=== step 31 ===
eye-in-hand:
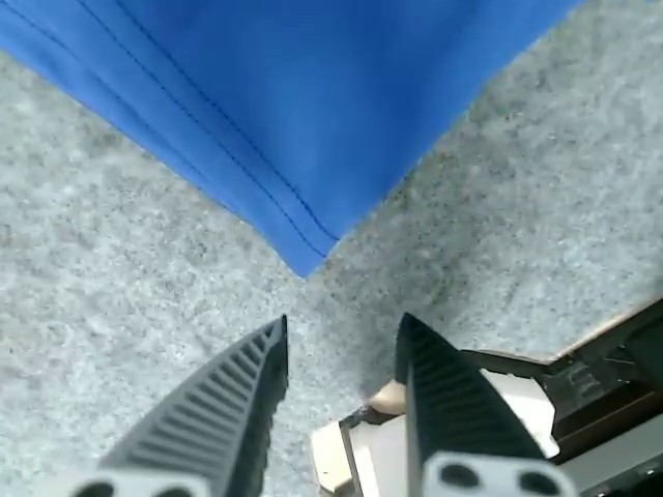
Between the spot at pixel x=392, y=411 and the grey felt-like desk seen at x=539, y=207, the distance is 4 in.
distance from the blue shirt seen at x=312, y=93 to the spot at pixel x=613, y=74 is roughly 4 in
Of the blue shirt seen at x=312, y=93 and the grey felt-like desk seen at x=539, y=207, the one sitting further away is the grey felt-like desk.
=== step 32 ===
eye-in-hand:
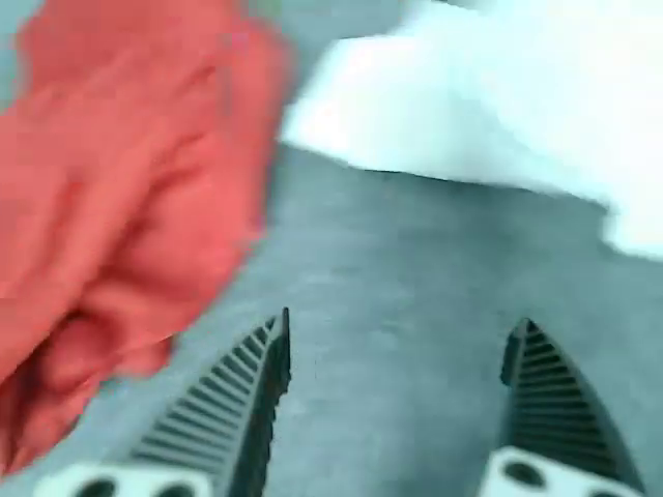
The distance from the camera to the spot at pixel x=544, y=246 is 10 in.
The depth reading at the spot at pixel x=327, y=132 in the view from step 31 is 5 in.
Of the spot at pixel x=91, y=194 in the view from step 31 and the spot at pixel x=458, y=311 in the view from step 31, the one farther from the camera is the spot at pixel x=458, y=311 in the view from step 31.
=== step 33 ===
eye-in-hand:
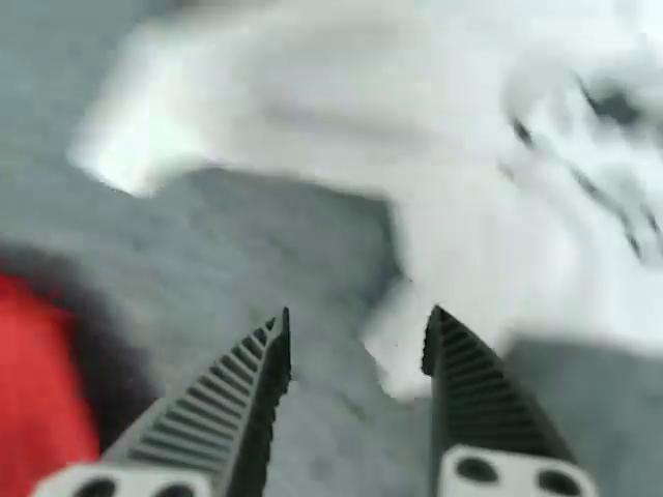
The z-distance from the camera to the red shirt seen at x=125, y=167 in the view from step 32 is 10 in.
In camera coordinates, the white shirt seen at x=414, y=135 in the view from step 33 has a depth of 6 in.
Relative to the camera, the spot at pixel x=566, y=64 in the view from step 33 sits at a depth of 5 in.
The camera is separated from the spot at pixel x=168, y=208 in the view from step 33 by 7 in.
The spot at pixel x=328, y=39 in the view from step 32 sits 10 in from the camera.
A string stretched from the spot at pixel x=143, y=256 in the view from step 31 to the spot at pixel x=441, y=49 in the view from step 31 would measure 4 in.
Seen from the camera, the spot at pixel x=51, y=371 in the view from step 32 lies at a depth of 10 in.
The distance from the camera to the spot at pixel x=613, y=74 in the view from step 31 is 6 in.
